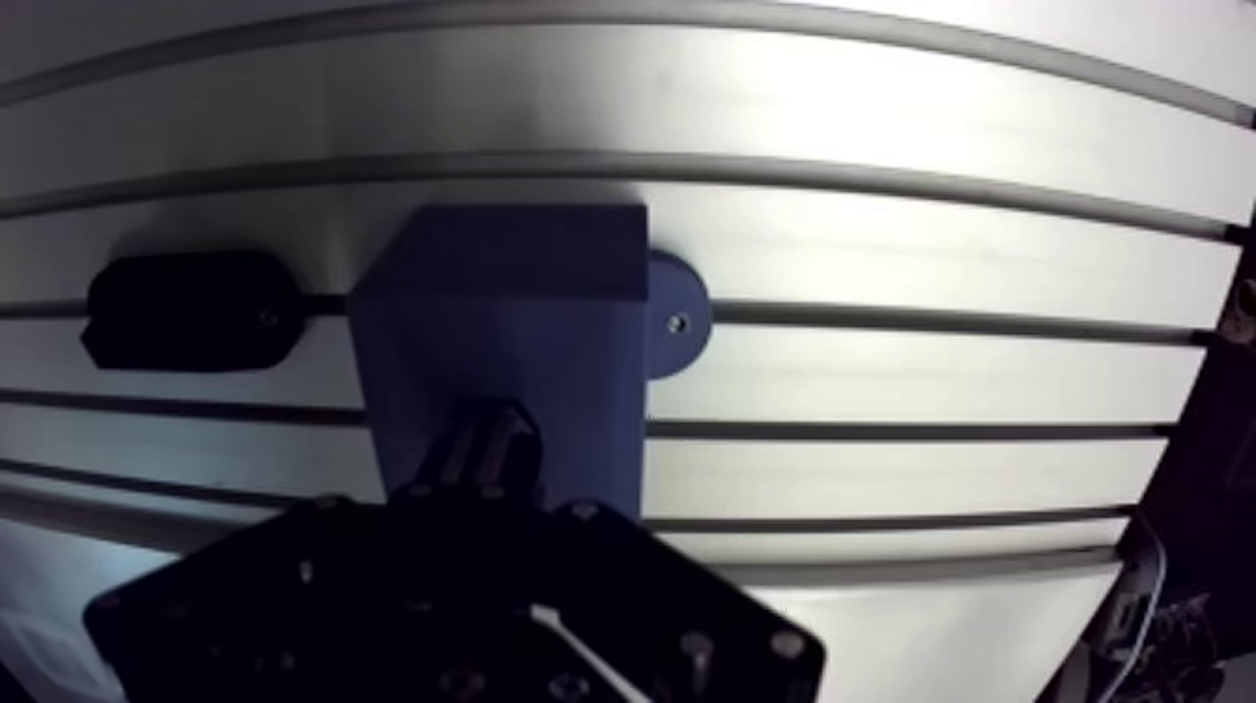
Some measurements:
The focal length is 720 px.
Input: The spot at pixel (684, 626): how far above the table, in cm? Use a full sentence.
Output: Relative to the table, the height of the spot at pixel (684, 626) is 15.1cm.
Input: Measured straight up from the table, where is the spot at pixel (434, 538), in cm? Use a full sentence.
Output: Relative to the table, the height of the spot at pixel (434, 538) is 13.4cm.
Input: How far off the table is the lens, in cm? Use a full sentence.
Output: The lens's height over the table is 21.8cm.
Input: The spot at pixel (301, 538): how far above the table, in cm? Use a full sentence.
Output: Relative to the table, the height of the spot at pixel (301, 538) is 13.3cm.
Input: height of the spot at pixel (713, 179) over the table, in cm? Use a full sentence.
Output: Measured up from the table, the spot at pixel (713, 179) is at 0.0cm.
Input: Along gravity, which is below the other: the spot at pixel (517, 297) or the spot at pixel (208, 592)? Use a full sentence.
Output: The one that's lower is the spot at pixel (517, 297).
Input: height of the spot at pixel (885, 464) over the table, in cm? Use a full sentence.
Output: Measured up from the table, the spot at pixel (885, 464) is at 0.0cm.
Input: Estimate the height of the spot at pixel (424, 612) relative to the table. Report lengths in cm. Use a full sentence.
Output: The spot at pixel (424, 612) is 15.3cm above the table.
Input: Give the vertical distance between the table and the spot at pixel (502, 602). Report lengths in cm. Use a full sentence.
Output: Measured up from the table, the spot at pixel (502, 602) is at 15.0cm.
